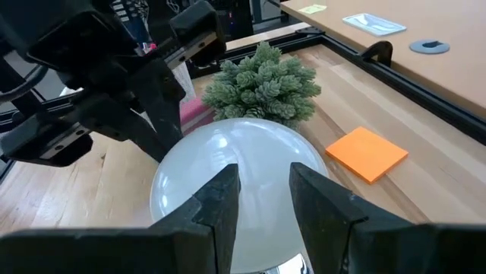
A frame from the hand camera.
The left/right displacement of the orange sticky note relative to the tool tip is 152 mm right.
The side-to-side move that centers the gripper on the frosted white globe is 3 mm left.
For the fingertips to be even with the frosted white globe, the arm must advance 42 mm.
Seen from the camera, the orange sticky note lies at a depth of 339 mm.
